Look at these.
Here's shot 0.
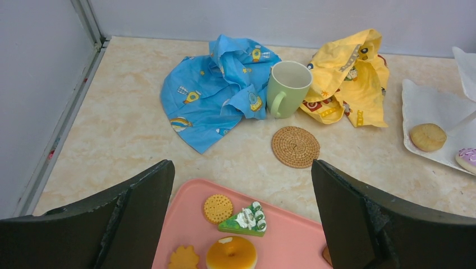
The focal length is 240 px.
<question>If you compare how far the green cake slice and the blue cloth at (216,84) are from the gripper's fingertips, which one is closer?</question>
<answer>The green cake slice</answer>
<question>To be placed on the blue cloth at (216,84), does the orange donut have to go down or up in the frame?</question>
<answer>Up</answer>
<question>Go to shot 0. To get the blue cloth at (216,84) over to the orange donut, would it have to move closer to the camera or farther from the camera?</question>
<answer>Closer</answer>
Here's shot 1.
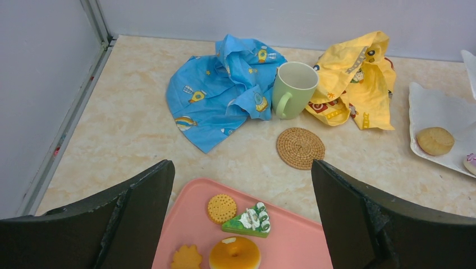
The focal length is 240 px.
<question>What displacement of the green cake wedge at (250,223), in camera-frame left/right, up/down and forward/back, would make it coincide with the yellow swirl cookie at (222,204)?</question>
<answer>44 millimetres to the left, then 16 millimetres up, then 40 millimetres forward</answer>
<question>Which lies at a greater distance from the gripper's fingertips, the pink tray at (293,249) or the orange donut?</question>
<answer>The pink tray</answer>
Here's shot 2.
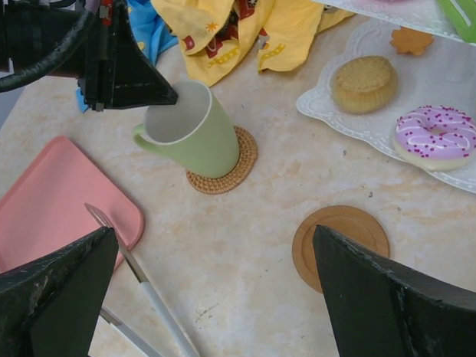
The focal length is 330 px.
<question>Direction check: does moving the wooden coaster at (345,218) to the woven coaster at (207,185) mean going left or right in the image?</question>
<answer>Left</answer>
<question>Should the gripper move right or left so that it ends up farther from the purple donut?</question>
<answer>Left</answer>
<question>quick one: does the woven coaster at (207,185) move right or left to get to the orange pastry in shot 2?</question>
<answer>Right</answer>
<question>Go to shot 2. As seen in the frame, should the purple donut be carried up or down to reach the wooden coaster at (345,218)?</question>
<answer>Down</answer>
